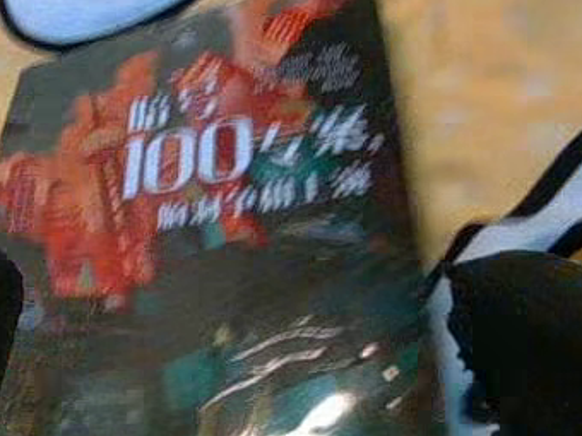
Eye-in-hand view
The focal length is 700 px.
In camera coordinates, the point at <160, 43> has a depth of 10 in.
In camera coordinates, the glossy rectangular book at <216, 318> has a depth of 7 in.
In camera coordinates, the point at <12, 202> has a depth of 9 in.
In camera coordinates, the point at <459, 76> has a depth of 9 in.
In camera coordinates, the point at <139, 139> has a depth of 9 in.
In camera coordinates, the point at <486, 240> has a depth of 7 in.
